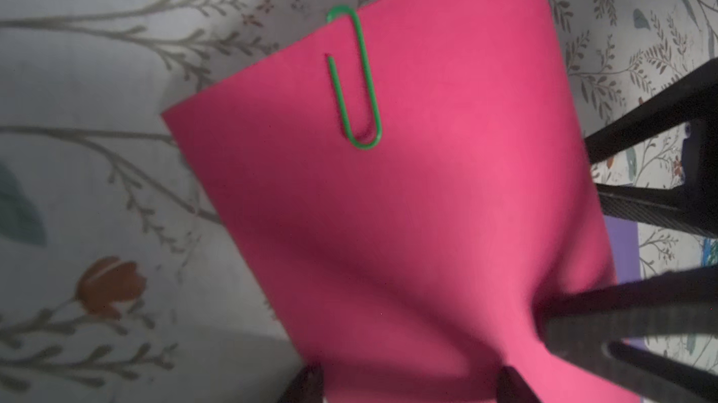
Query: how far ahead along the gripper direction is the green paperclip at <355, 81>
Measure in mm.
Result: 20 mm.
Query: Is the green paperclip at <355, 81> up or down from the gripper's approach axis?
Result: Go up.
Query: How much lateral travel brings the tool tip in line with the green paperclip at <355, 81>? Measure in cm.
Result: Probably 1.2 cm to the left.
